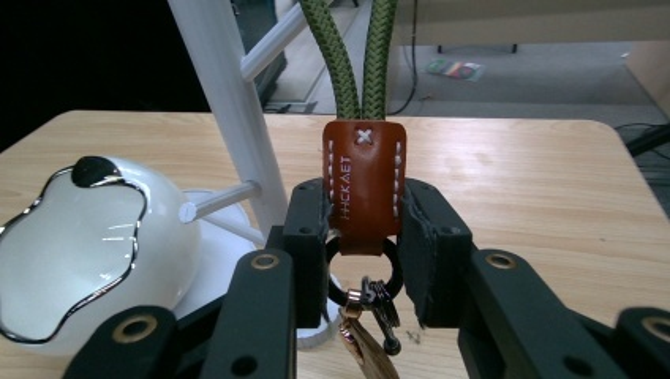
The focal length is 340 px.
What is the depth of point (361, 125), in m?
0.090
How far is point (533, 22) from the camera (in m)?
1.189
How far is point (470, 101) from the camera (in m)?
1.610
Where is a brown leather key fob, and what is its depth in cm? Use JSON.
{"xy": [364, 144], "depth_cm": 9.1}
